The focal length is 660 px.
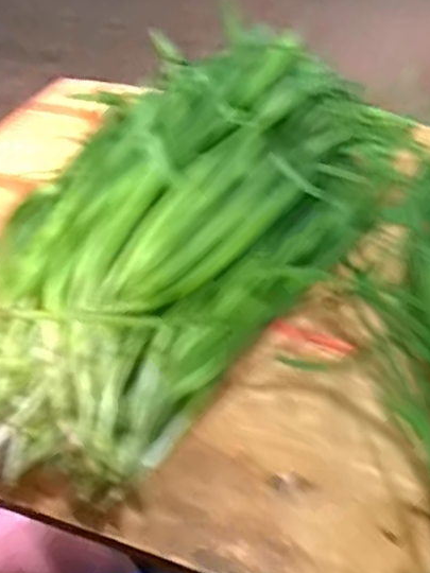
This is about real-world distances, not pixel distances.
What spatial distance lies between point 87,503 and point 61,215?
173mm

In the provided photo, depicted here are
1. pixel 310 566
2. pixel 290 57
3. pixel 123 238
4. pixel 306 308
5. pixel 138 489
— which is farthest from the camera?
pixel 290 57

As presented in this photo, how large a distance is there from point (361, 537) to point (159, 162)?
25.6 cm

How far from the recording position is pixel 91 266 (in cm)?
38.1

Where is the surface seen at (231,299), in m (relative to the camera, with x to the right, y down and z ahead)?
(0.011, 0.008, 0.412)

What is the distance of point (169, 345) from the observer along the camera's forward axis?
376 mm

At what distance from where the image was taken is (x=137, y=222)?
40.5 cm

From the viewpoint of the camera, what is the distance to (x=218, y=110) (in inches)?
19.63

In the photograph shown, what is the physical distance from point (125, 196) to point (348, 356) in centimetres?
17.1

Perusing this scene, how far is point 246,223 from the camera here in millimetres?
427

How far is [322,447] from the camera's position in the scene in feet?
1.211

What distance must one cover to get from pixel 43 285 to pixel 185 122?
17.4cm

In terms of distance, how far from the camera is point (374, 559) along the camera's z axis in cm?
32.5

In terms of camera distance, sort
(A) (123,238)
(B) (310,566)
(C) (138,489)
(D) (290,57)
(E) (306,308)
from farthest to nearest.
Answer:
(D) (290,57)
(E) (306,308)
(A) (123,238)
(C) (138,489)
(B) (310,566)

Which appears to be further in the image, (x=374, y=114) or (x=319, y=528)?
(x=374, y=114)

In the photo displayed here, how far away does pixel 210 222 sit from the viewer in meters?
0.419

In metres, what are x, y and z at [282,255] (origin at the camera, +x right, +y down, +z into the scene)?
(0.046, -0.022, 0.451)

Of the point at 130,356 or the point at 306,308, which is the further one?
the point at 306,308

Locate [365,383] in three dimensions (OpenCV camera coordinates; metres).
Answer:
(0.090, 0.058, 0.398)

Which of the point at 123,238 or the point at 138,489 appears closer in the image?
the point at 138,489

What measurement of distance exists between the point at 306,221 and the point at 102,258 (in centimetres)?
17.0

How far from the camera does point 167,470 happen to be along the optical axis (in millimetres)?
364

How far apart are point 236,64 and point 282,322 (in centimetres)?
24.2
